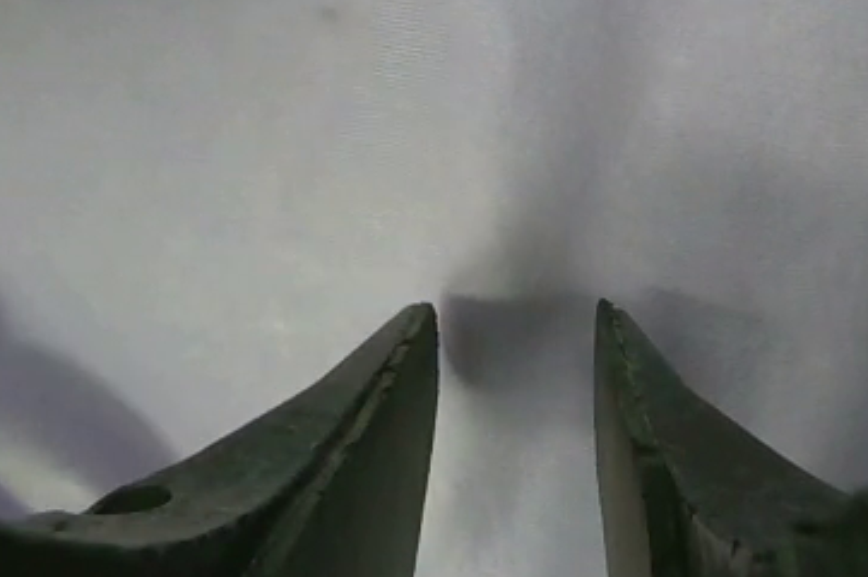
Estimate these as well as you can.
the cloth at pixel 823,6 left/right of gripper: right
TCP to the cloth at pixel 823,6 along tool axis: 0.032 metres
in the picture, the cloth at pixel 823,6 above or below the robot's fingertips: above
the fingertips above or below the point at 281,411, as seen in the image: above
